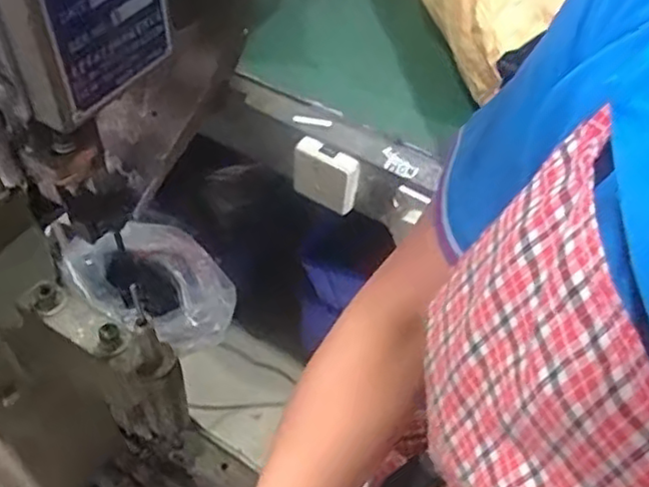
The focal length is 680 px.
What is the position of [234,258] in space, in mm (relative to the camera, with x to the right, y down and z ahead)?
(-209, 34, 1580)

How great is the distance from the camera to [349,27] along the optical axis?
122.6 centimetres

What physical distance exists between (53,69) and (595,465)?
0.872ft

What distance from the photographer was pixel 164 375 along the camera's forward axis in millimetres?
573

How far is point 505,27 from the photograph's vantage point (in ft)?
2.62

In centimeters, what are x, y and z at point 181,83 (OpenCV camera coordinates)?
(-8.4, -9.4, 39.8)

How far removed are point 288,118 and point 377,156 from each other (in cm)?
13.4

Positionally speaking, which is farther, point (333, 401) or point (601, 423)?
point (333, 401)

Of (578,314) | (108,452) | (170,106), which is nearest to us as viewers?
(578,314)

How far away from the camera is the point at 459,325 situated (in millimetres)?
298

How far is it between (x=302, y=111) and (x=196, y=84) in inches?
20.58

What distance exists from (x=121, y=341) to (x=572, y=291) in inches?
18.44

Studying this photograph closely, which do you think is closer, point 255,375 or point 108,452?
point 108,452

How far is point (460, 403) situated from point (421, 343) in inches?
4.92

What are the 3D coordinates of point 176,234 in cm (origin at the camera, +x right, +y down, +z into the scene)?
(-16.1, -0.9, 74.1)

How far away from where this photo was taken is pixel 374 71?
1.24 meters

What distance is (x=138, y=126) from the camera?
41.7cm

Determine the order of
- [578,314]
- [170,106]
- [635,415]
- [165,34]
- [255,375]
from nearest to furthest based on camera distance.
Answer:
1. [635,415]
2. [578,314]
3. [165,34]
4. [170,106]
5. [255,375]

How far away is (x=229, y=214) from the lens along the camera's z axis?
1577mm

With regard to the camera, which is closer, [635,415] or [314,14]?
[635,415]

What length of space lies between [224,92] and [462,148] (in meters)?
0.15

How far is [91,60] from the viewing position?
0.31 meters

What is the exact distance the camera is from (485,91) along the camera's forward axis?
0.87 metres
